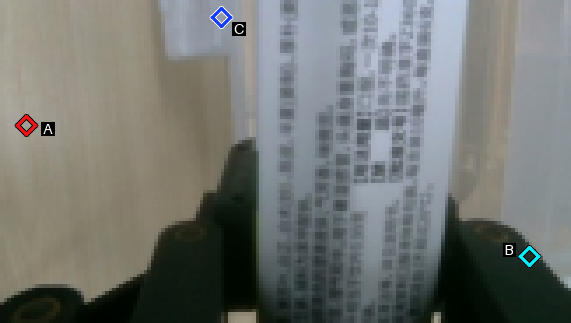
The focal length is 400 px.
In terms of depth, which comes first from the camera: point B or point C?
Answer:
Point B
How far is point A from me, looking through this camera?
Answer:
~10.3 in
